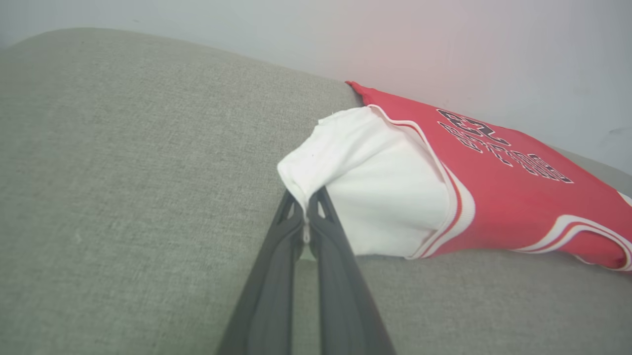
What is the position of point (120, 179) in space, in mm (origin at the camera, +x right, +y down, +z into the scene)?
(-125, 6, 152)

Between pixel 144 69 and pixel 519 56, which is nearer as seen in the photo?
pixel 144 69

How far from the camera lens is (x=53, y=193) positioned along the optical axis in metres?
0.136

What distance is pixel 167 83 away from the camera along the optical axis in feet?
0.740

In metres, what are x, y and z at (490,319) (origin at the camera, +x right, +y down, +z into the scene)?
(0.118, 0.101, 0.154)

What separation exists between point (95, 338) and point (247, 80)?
0.788 ft

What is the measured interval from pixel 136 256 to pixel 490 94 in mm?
632

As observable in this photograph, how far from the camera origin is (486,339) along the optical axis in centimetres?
14.6

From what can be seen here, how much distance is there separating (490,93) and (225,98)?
1.755 feet

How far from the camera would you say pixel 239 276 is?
133mm

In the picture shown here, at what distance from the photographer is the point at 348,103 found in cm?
28.7

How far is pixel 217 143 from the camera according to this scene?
0.624ft

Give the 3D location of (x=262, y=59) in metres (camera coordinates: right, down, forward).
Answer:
(-0.098, -0.211, 0.457)

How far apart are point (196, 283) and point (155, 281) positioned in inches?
0.80

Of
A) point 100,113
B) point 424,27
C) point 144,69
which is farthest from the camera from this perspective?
point 424,27

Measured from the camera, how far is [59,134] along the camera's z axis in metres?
0.162

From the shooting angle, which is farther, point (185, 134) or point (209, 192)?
point (185, 134)

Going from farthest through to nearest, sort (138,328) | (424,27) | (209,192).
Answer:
(424,27), (209,192), (138,328)

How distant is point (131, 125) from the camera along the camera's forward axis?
0.596 feet

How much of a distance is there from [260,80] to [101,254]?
0.215 m

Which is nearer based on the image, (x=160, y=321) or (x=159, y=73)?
(x=160, y=321)

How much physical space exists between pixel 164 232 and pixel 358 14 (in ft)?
1.401

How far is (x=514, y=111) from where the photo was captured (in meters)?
0.526
